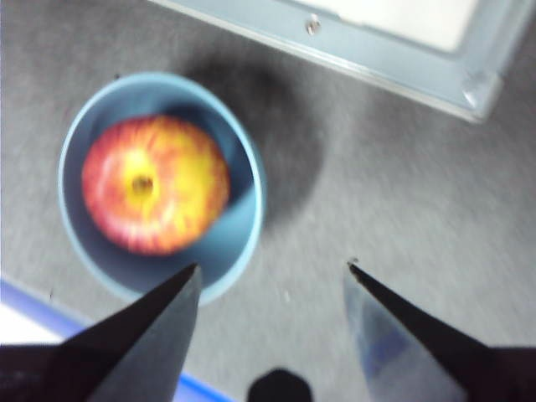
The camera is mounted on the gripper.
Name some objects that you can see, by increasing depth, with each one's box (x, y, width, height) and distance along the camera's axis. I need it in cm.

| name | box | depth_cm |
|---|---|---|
| red yellow apple | [81, 116, 149, 139] | 18.9 |
| gray metal frame | [150, 0, 386, 121] | 20.1 |
| blue bowl | [58, 73, 207, 231] | 22.3 |
| blue white object | [0, 280, 233, 122] | 30.9 |

